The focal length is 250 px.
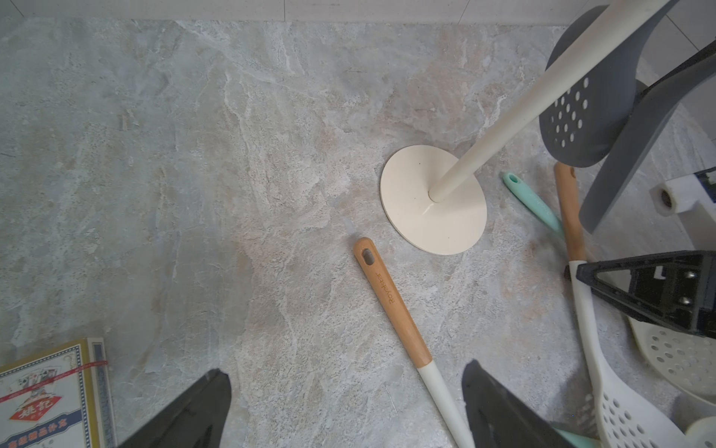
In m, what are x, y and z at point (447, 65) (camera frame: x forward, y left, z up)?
(0.398, -0.158, 0.251)

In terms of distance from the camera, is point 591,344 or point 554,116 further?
point 591,344

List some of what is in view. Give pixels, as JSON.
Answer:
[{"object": "card box", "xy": [47, 396]}]

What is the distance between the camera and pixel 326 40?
14.09 inches

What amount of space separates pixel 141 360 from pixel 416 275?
25.0 cm

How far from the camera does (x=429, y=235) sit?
0.283 meters

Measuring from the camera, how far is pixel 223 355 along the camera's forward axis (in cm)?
20.6

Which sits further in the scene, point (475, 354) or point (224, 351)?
point (475, 354)

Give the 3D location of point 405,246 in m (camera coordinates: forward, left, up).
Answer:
(0.276, -0.063, -0.013)

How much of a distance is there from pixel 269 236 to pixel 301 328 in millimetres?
88

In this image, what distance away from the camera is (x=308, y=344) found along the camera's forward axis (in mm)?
223

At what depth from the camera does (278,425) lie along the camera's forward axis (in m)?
0.199

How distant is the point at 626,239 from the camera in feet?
1.161

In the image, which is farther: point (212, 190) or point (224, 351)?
point (212, 190)

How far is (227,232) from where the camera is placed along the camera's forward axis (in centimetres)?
24.1

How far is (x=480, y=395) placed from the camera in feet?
0.263

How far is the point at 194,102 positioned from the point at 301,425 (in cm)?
32.2

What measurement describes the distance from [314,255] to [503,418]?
200 millimetres
